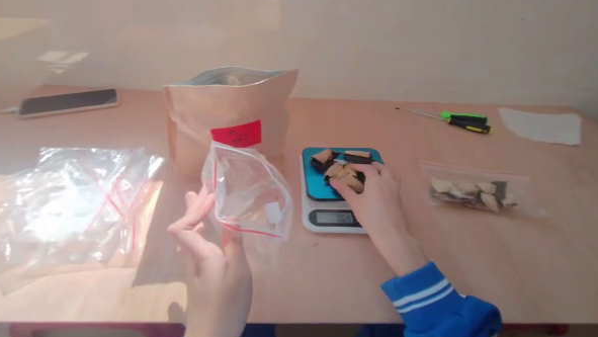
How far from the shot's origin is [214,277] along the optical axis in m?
0.28

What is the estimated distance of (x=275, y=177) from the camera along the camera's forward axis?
0.33m

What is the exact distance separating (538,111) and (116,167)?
868 millimetres

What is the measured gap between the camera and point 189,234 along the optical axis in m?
0.28

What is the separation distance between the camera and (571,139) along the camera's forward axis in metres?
0.65

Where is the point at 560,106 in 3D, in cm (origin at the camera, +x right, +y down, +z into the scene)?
(60.2, -19.1, 72.3)

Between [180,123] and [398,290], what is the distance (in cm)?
32.8

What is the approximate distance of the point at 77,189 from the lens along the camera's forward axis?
1.448ft

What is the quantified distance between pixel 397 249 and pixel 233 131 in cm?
25.4

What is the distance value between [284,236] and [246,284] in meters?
0.06

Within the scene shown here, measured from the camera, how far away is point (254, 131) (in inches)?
17.25

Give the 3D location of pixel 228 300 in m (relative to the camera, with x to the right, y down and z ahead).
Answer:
(-0.052, 0.123, 0.283)

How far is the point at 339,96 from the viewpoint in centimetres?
71.5

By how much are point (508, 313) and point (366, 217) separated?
19.4 cm

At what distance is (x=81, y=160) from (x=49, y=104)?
0.857 ft

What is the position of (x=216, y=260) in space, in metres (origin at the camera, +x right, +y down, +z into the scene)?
(-0.064, 0.090, 0.285)

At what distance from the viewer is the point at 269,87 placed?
37.3cm

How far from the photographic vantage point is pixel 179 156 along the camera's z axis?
46.1 centimetres
